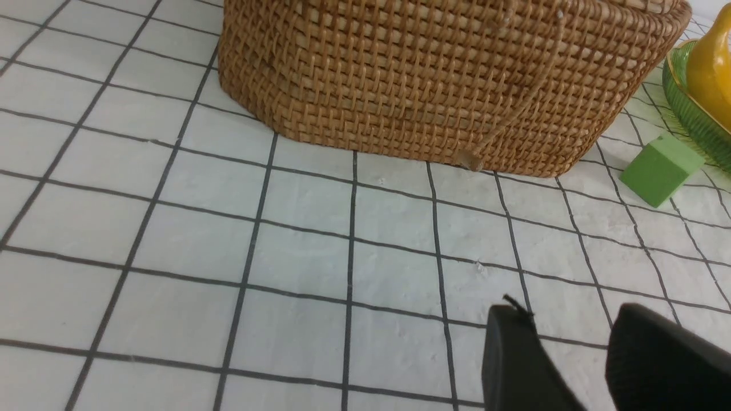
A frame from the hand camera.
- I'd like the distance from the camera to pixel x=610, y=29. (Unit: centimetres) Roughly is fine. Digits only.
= 27
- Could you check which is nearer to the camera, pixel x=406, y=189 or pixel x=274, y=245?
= pixel x=274, y=245
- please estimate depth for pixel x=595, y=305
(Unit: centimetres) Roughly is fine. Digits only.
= 28
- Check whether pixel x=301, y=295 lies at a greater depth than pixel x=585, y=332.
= nope
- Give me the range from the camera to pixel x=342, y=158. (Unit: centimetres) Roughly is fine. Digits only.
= 30
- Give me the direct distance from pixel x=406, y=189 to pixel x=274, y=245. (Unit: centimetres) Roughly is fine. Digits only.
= 9
